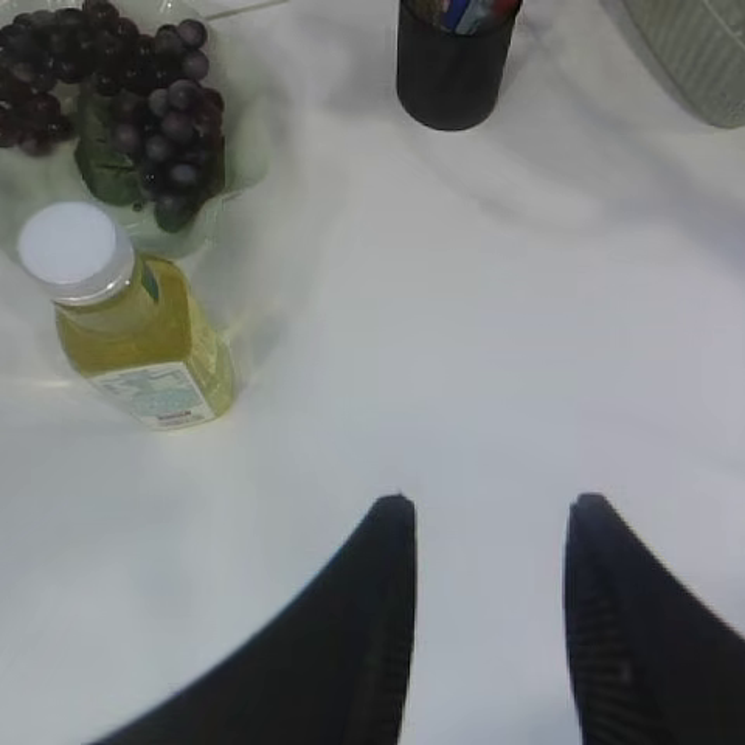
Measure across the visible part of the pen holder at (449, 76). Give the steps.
Physical size: about 7.6 cm
Edge pixels: (398, 64), (504, 67)
Size in the image = sqrt((504 - 398)^2 + (67 - 64)^2) = 106 px
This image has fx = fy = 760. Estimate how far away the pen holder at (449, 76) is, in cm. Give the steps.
Distance = focal length * physical size / size in the image = 760 * 7.6 / 106 = 54.5 cm
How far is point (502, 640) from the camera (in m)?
0.471
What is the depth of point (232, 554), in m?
0.467
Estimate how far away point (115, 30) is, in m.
0.494
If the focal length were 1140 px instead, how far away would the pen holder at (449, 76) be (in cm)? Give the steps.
Distance = focal length * physical size / size in the image = 1140 * 7.6 / 106 = 81.7 cm
